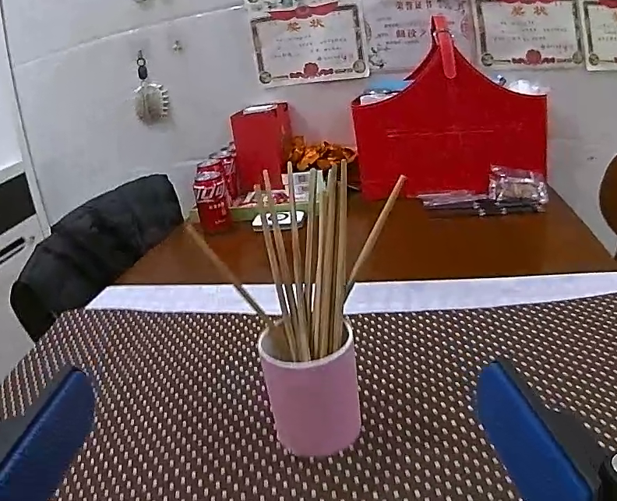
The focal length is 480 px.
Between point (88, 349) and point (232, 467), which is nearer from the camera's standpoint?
point (232, 467)

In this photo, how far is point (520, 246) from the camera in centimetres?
72.8

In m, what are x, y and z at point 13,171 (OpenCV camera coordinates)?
(-0.937, -0.246, 1.312)

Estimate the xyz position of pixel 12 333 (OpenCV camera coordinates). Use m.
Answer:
(-0.923, 0.269, 1.287)

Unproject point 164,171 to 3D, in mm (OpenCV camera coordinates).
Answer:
(-404, -221, 1302)

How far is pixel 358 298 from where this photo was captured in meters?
0.65

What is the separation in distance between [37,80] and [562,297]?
1480mm

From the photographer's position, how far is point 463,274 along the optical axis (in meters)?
0.68

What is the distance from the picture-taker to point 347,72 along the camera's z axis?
1097 millimetres

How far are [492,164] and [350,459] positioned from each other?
2.370 ft

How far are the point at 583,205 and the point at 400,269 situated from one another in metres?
0.71

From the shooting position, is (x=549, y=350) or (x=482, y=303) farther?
(x=482, y=303)

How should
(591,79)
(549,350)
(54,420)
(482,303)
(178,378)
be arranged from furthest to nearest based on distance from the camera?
(591,79), (482,303), (178,378), (549,350), (54,420)

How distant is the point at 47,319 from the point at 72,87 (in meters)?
0.82

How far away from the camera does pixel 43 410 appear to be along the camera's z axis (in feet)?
0.30

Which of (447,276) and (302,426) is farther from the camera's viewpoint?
(447,276)

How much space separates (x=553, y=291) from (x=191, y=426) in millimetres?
479

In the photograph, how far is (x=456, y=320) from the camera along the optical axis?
0.57 m

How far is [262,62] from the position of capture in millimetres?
1124

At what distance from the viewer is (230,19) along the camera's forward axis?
42.87 inches

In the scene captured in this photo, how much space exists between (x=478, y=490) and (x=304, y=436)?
0.16 meters

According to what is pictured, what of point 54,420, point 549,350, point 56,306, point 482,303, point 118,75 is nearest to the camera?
point 54,420

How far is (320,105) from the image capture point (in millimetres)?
1144
